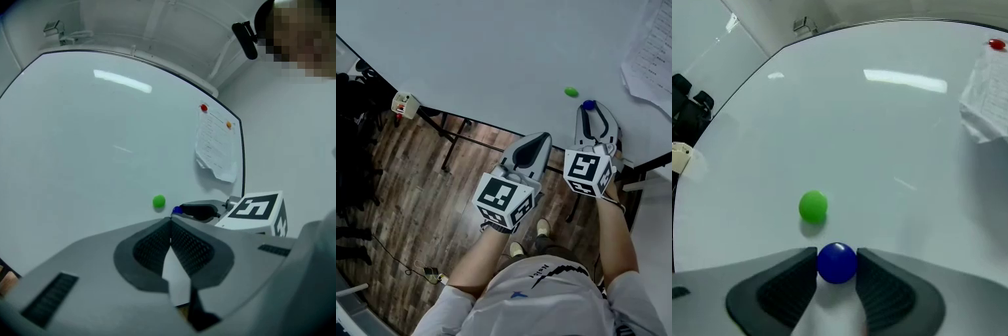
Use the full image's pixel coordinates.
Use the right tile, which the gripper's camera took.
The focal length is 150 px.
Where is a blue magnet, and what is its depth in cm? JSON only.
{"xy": [838, 262], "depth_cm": 10.6}
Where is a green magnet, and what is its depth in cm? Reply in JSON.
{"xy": [813, 206], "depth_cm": 13.0}
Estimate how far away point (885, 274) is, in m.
0.074
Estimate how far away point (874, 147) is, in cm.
14.0
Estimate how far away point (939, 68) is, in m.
0.146
